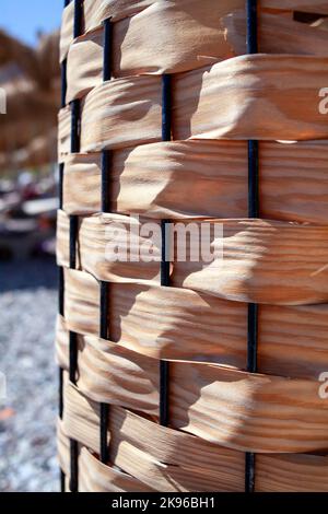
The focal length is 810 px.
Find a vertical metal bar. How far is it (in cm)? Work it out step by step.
Position in the image: (103, 284)
Edges: (103, 462), (109, 19)
Apparent size = √((109 − 103)² + (462 − 19)²) = 443 px
Physical size ≈ 33.9 cm
Depth = focal length × physical size ÷ apparent size = 810 × 33.9 ÷ 443 = 62.0 cm
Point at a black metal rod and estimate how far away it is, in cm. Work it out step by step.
Position in the image: (166, 242)
Edges: (163, 425), (166, 74)
Apparent size = √((166 − 163)² + (425 − 74)²) = 351 px
Physical size ≈ 25.3 cm
Depth = focal length × physical size ÷ apparent size = 810 × 25.3 ÷ 351 = 58.4 cm
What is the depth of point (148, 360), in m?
0.608
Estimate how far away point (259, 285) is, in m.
0.554
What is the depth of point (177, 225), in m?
0.583
